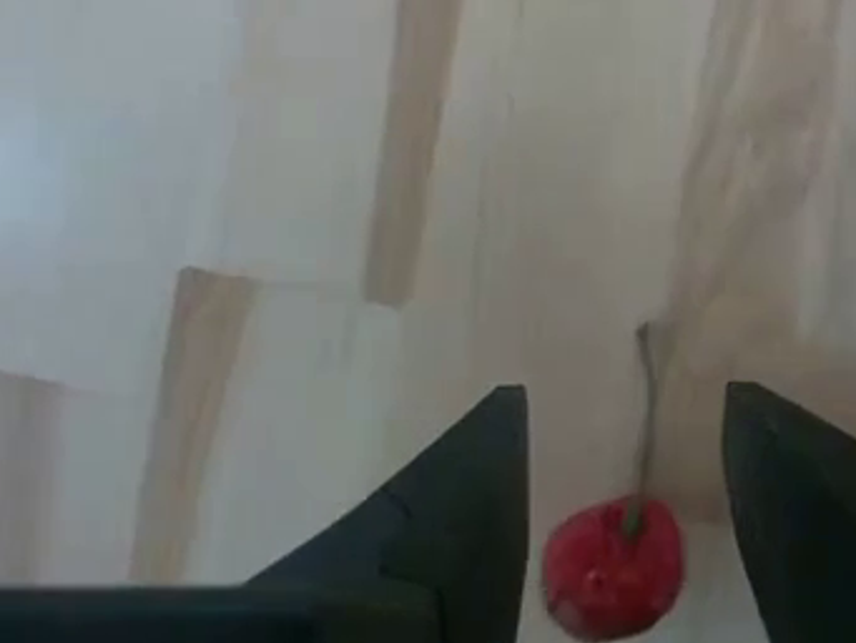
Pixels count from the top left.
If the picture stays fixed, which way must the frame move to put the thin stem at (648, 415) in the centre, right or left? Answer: right
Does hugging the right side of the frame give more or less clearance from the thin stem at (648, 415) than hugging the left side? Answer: less
